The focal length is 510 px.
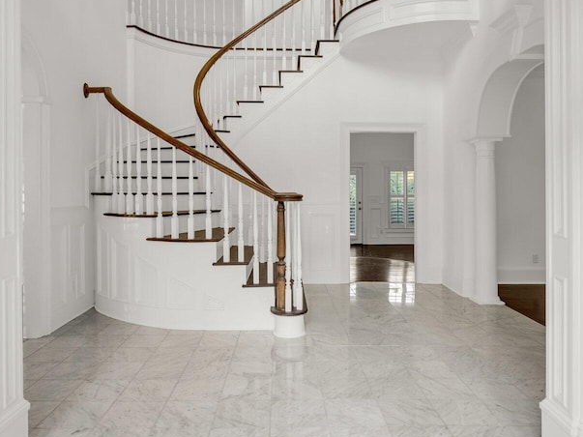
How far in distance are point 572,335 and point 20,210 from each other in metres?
2.35

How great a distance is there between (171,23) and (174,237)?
3.89 meters

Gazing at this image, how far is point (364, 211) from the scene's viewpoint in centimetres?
1186

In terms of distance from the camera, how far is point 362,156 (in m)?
11.7

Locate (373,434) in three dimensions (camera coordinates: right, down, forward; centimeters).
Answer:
(40, 105, 255)

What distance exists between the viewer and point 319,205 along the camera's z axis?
21.2 ft

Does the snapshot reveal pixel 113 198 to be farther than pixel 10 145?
Yes

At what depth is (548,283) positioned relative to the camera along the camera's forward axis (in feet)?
7.67

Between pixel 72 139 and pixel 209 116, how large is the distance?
7.14 ft

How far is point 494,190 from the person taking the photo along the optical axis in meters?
5.55

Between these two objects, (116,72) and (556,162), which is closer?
(556,162)

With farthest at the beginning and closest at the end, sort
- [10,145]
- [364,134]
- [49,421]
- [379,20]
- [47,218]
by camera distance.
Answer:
[364,134], [379,20], [47,218], [49,421], [10,145]

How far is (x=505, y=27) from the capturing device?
4.39 meters

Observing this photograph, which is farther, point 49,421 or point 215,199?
point 215,199

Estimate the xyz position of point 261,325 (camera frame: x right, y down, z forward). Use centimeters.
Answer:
(-25, 90, 437)

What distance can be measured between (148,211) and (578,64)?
138 inches

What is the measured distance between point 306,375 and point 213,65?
4240mm

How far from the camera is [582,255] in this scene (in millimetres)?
2050

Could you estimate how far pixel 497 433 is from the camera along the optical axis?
255cm

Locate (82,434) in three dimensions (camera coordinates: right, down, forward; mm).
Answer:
(-1016, 1049, 2532)

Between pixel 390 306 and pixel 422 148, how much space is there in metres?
2.22

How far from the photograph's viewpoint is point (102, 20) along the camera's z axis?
555cm

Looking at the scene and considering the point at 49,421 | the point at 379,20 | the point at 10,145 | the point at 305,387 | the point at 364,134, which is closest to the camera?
the point at 10,145
